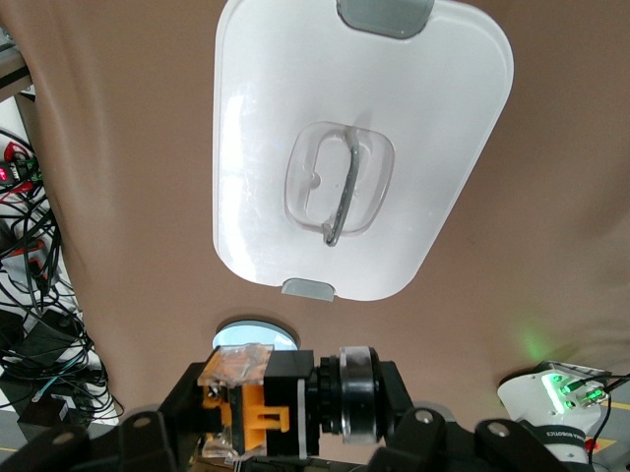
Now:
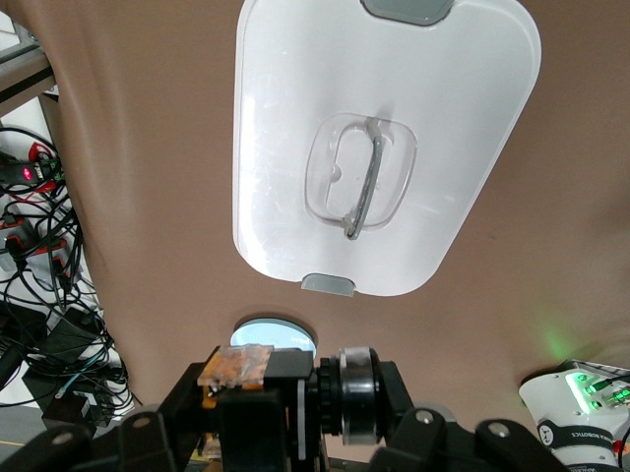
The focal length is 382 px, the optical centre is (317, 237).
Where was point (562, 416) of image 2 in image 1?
[538, 416]
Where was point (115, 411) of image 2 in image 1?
[95, 414]
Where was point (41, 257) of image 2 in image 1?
[17, 258]
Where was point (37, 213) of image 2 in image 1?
[14, 214]
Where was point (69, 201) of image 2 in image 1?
[47, 202]
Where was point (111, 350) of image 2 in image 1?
[91, 352]
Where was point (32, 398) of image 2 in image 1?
[8, 402]
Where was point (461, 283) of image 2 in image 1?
[441, 287]
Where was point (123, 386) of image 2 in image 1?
[103, 389]
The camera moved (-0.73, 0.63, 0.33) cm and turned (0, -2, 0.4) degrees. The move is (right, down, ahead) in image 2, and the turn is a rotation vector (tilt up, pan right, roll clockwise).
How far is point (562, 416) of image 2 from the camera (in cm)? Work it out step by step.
In image 1: (538, 416)
Lens distortion: small
With the camera's turn undone = (538, 416) rotated by (0, 2, -0.4) degrees = (557, 418)
Parallax in x = 557 - 562 = -5 px, too small to triangulate
Estimated depth ≈ 76.7 cm
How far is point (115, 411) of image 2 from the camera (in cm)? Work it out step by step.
In image 1: (95, 414)
Lens distortion: small
With the camera's turn undone = (95, 414) rotated by (0, 2, -0.4) degrees = (114, 412)
Parallax in x = 114 - 115 = -1 px, too small to triangulate
Estimated depth ≈ 110.9 cm
